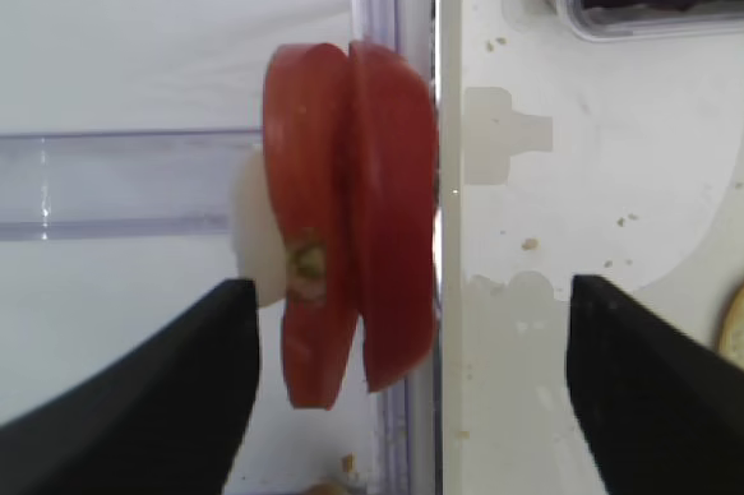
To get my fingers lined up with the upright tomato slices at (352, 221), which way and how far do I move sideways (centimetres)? left 1.4
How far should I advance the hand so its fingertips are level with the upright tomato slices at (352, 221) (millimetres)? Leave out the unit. 27
